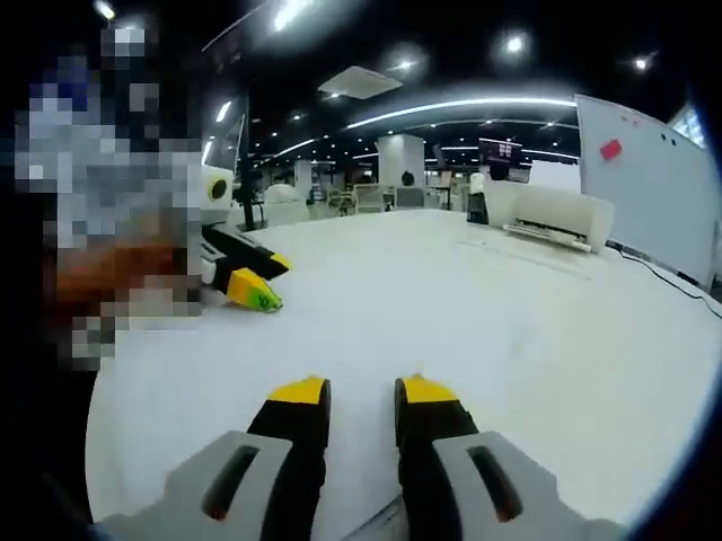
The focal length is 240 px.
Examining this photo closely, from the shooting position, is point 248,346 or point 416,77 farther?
point 416,77

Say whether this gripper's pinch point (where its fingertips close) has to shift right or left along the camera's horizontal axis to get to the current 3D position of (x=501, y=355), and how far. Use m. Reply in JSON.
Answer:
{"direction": "right", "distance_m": 0.085}

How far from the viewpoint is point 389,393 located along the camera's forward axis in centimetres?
11.6

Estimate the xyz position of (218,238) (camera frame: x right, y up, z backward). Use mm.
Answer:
(-157, 39, -223)

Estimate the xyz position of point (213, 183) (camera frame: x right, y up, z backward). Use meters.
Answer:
(-0.150, 0.092, -0.194)

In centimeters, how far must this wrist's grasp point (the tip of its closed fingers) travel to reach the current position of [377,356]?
2.0

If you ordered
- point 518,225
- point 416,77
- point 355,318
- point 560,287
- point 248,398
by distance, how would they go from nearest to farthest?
point 248,398 < point 355,318 < point 560,287 < point 518,225 < point 416,77

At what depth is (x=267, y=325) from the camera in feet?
0.59

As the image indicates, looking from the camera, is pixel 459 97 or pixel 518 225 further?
pixel 459 97

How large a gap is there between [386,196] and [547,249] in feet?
10.89

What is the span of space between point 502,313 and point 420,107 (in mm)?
4895

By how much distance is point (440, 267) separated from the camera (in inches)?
12.26

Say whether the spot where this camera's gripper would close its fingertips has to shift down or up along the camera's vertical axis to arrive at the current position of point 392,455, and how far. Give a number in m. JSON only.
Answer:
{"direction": "down", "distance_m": 0.023}

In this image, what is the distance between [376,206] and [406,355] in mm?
3638

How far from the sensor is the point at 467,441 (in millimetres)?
55

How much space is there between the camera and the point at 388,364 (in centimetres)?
13.9

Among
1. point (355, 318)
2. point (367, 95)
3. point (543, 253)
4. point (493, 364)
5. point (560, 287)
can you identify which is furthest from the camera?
point (367, 95)

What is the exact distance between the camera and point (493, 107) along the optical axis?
10.623 ft

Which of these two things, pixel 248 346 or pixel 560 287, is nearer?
pixel 248 346

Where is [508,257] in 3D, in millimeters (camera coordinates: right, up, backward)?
(254, 28, -357)

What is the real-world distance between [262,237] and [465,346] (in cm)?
50.6

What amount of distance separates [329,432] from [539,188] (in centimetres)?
71.8

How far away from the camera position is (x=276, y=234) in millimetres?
547

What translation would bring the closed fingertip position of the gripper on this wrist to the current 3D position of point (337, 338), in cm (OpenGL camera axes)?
(-2.9, 0.9, -3.8)

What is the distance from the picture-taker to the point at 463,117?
13.359 feet

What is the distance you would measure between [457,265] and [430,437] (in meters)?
0.29

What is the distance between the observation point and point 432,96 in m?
3.18
